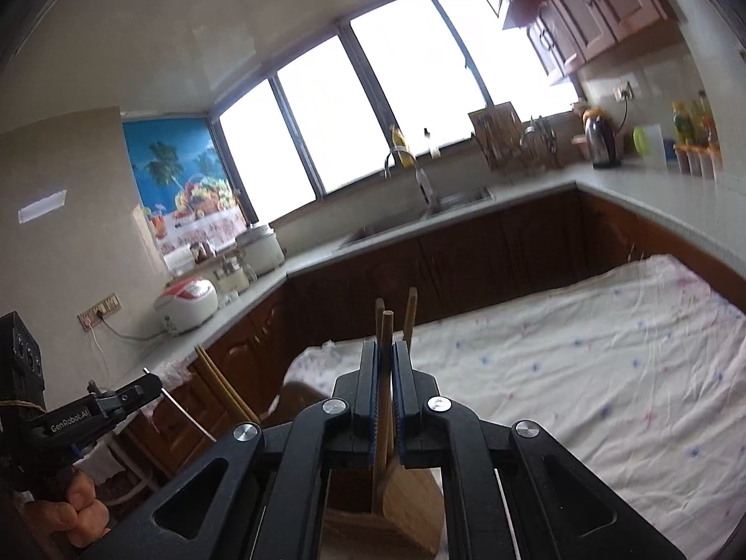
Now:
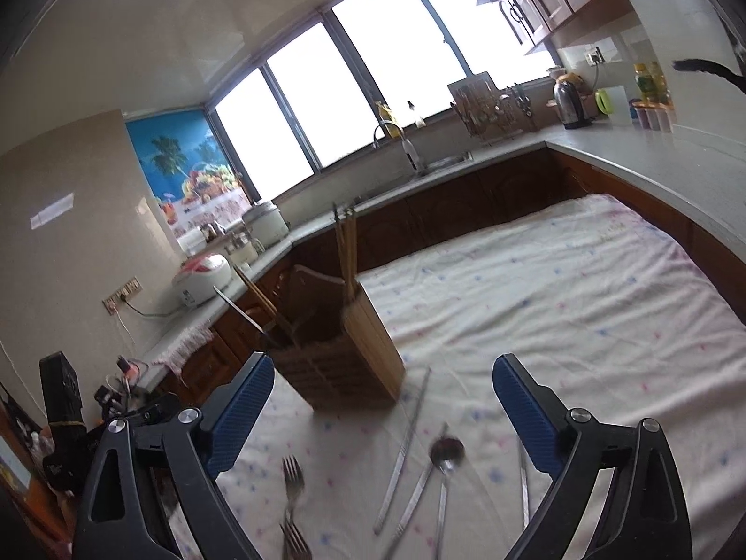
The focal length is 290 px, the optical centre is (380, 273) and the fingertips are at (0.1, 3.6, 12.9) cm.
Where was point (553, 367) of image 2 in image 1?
[643, 506]
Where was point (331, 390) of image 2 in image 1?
[343, 539]
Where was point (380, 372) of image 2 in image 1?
[420, 533]
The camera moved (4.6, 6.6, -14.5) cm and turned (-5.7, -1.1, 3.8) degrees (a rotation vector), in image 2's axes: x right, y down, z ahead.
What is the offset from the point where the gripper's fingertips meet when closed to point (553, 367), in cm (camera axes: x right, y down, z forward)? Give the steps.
In image 1: (643, 506)
Lens distortion: too large to triangulate
Depth: about 25.1 cm
Right of the camera: about 18.1 cm
Down from the camera: about 9.8 cm
From the fingertips = (right, down, depth) - fingertips = (18.1, 9.8, 25.1) - (0.1, 3.6, 12.9) = (18.0, 6.2, 12.2) cm
If I closed now, would that point be between the fingertips? no
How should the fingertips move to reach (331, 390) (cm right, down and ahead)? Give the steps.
In image 1: (343, 539)
Lens distortion: too large to triangulate
Depth: about 33.9 cm
Right of the camera: about -6.2 cm
Down from the camera: about 14.7 cm
From the fingertips = (right, down, depth) - fingertips = (-6.2, 14.7, 33.9) - (0.1, 3.6, 12.9) = (-6.3, 11.1, 21.0) cm
If I closed now, would that point be between the fingertips? no
